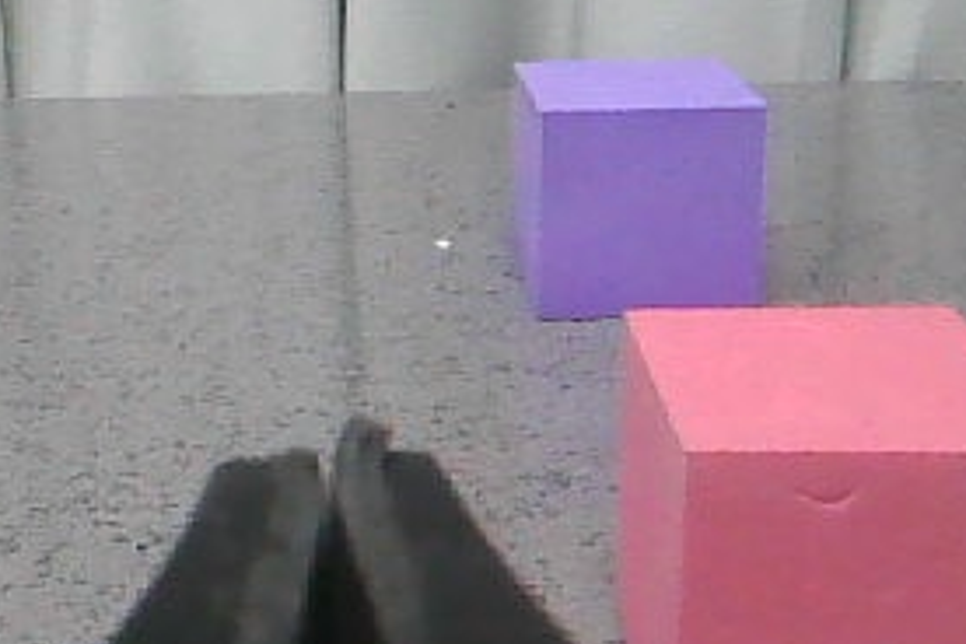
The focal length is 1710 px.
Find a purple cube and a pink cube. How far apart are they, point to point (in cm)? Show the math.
Purple cube: pixel (635, 152), depth ≈ 46.0 cm
Pink cube: pixel (852, 491), depth ≈ 26.1 cm
Offset across the image ≈ 5.4 cm
Depth offset = 46.0 - 26.1 = 19.9 cm
Total distance = √(offset across the image² + depth offset²) = √(5.4² + 19.9²) = 20.6 cm
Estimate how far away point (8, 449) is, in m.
0.41
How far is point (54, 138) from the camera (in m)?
0.68
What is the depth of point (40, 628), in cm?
33.1
